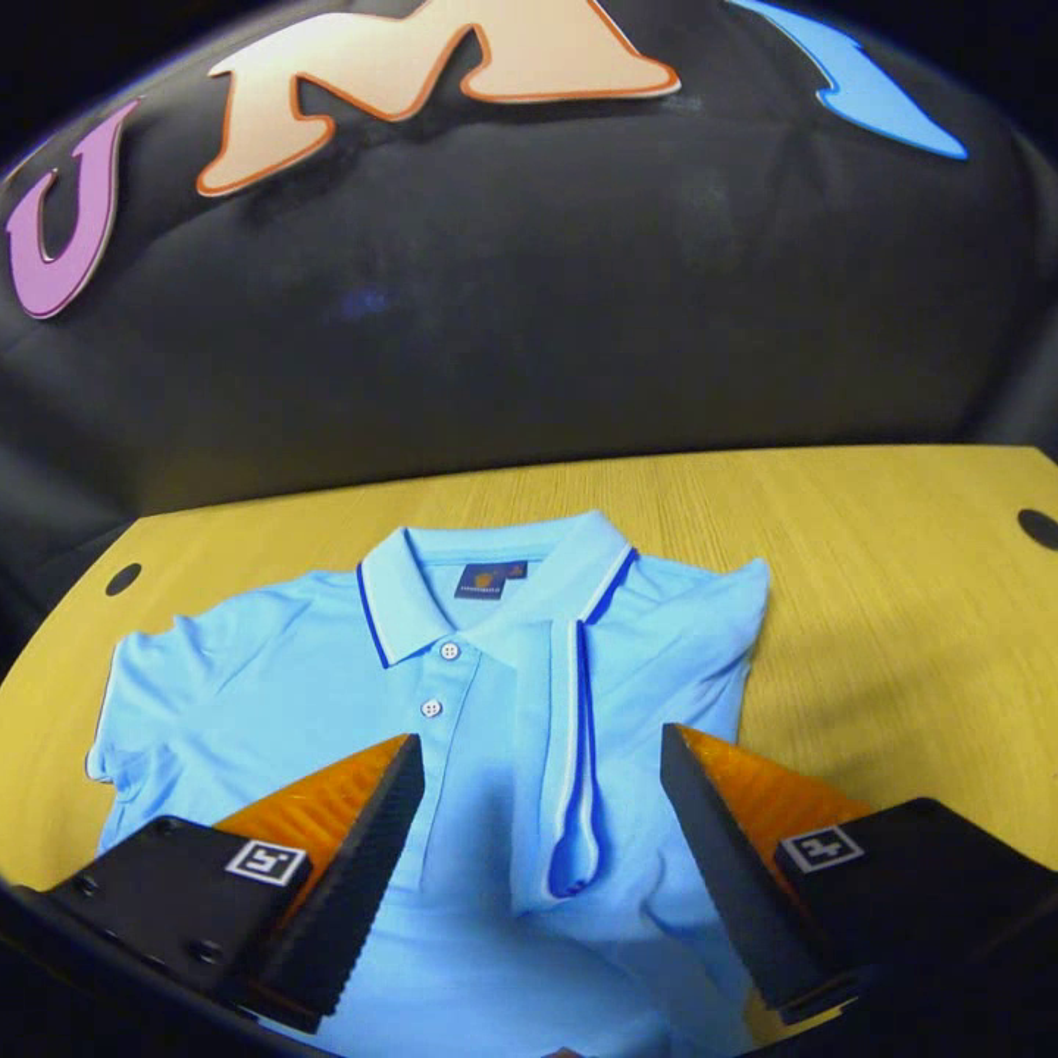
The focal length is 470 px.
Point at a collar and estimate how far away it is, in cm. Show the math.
Location: (576, 548)
Edge pixels: (363, 604), (629, 542)
Size in the image = sqrt((629 - 363)^2 + (604 - 542)^2) = 273 px
True size ≈ 15.9 cm
Depth = focal length * true size / size in the image = 470 * 15.9 / 273 = 27.4 cm
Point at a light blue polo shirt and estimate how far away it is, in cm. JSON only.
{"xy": [517, 641], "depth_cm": 22.4}
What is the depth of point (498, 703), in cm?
19.9
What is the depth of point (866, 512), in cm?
26.8
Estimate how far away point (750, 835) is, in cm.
7.4
